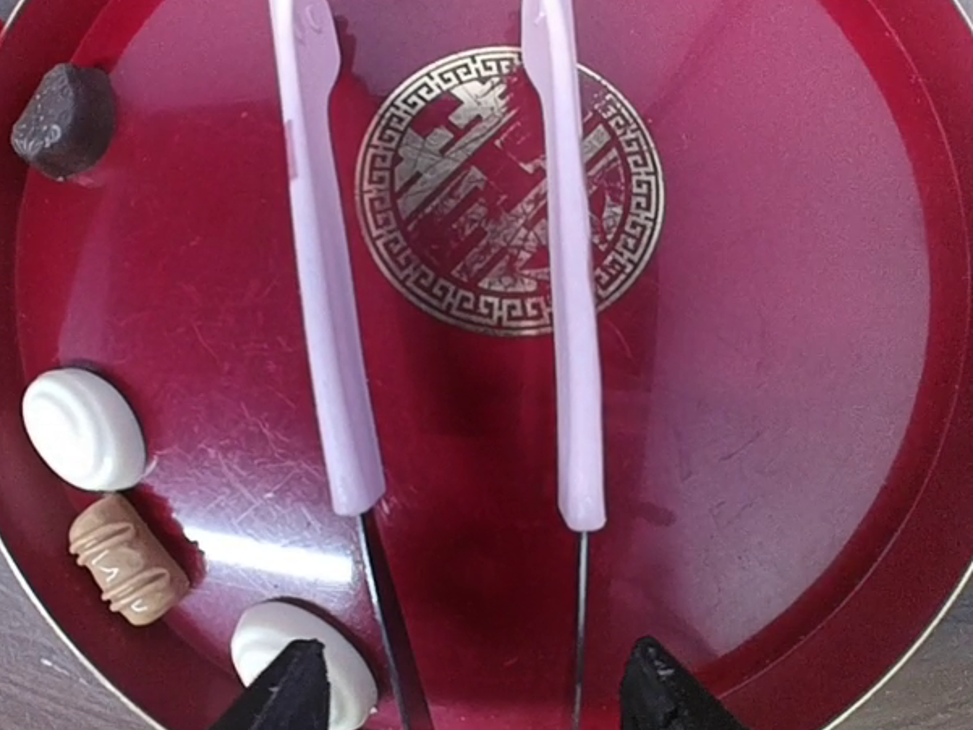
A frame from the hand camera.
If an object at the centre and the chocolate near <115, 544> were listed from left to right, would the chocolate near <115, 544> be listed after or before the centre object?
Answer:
before
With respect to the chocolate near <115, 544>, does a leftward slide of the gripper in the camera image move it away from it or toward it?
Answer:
toward it
